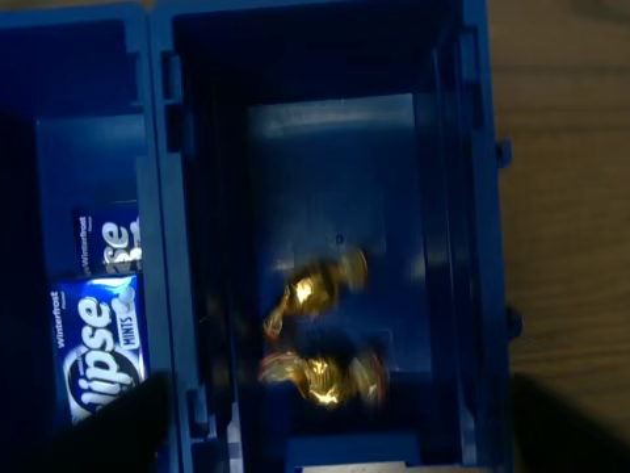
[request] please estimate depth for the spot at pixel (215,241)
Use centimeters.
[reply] 15.5 centimeters
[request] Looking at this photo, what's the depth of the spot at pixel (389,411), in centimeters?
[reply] 19.2 centimeters
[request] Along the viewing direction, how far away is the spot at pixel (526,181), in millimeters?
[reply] 203 millimeters
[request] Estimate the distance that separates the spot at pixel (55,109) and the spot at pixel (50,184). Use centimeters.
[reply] 3.5 centimeters
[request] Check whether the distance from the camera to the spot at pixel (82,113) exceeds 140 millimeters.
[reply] yes
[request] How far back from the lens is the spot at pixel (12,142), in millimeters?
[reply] 198 millimeters
